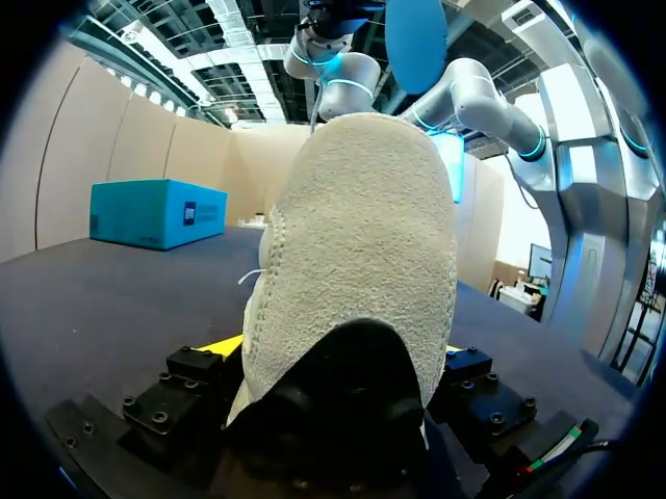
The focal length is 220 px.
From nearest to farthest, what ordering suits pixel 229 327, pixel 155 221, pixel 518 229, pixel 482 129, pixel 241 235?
pixel 229 327 → pixel 155 221 → pixel 482 129 → pixel 241 235 → pixel 518 229

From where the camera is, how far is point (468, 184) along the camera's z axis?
2.080 metres

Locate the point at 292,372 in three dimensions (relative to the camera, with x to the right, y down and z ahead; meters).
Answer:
(-0.010, 0.032, 0.053)

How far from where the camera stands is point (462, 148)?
160.6 centimetres

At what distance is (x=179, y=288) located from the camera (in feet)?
0.683

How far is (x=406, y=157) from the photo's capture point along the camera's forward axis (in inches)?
2.53

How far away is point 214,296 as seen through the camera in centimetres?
21.3

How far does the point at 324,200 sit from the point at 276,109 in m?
5.457

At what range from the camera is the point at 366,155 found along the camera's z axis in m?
0.065

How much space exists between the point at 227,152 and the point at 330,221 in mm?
2878

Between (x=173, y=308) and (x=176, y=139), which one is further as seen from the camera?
(x=176, y=139)

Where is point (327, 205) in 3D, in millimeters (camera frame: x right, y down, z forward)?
(-1, -14, 63)

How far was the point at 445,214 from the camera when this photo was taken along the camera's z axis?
6.5 centimetres

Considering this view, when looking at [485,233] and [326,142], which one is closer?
[326,142]

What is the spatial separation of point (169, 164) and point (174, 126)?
463 mm

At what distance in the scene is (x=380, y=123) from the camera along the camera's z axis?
0.216 feet

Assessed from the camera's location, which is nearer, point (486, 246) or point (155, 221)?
point (155, 221)

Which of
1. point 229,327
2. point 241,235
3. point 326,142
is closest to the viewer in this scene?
point 326,142

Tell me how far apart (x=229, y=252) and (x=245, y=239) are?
7.81 inches

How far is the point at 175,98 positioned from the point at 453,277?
603.6 cm

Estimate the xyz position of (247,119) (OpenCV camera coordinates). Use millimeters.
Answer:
(-2133, -3436, 4520)

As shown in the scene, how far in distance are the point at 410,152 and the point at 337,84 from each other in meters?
0.389

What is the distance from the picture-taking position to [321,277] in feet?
0.196
